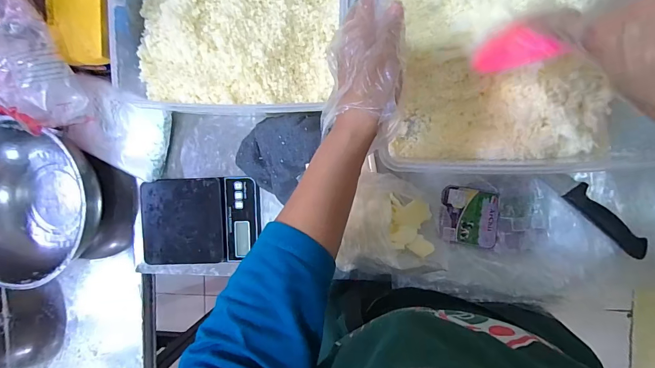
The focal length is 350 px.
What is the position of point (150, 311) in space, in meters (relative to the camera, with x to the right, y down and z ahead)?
(-0.309, 0.223, 0.622)

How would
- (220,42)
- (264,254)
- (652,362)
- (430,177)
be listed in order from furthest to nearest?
(652,362), (430,177), (220,42), (264,254)

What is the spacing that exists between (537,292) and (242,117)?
0.480 m

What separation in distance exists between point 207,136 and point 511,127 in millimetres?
426

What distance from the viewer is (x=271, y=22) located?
456mm

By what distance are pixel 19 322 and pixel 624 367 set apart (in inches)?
64.71

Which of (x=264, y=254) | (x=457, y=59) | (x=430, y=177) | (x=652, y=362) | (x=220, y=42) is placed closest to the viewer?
(x=264, y=254)

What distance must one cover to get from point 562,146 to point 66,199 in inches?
29.72

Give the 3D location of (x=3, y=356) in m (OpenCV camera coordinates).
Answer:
(-0.598, 0.319, 0.661)

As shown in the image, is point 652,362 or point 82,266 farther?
point 652,362

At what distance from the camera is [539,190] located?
1.604ft

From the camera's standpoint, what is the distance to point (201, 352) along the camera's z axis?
0.264m

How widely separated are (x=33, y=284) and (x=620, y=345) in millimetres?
1573

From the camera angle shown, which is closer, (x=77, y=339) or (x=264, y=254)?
(x=264, y=254)

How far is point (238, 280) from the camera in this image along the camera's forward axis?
11.45 inches

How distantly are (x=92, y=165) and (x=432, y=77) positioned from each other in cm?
54.3

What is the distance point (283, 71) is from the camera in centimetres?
45.8

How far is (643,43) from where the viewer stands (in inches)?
8.24

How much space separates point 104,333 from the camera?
632 millimetres

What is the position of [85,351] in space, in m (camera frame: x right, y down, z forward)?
(-0.423, 0.293, 0.624)

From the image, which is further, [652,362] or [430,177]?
[652,362]

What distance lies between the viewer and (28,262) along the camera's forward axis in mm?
608

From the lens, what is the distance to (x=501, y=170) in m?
0.493
